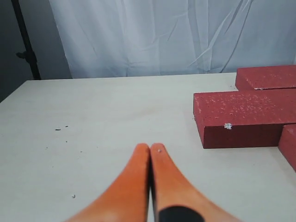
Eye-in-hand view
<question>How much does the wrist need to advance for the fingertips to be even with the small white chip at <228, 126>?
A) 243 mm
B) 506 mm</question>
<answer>A) 243 mm</answer>
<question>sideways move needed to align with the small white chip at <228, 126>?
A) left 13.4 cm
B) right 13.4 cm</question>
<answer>B) right 13.4 cm</answer>
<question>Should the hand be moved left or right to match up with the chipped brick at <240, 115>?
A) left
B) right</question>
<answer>B) right</answer>
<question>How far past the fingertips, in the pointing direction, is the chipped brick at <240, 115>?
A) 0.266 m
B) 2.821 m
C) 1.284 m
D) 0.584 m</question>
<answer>A) 0.266 m</answer>
